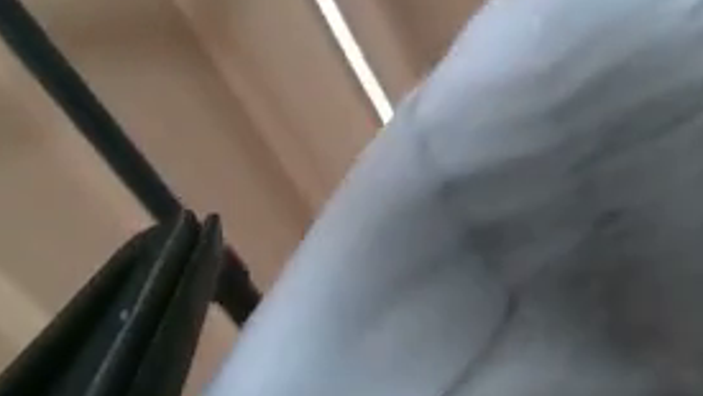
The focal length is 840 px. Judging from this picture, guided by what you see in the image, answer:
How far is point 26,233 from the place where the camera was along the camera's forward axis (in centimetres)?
77.2

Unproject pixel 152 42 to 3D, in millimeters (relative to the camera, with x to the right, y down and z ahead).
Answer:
(-154, -122, 695)

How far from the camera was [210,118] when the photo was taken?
0.742 meters

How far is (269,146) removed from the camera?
30.36 inches

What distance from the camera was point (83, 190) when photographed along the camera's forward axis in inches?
29.97

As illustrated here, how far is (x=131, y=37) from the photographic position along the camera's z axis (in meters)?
0.688

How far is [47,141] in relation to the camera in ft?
2.387

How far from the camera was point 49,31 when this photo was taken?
2.193 feet

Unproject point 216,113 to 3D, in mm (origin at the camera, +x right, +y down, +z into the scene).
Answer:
(-113, -71, 741)

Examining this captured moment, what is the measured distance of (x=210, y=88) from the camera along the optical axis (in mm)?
727

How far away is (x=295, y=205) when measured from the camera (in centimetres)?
81.1
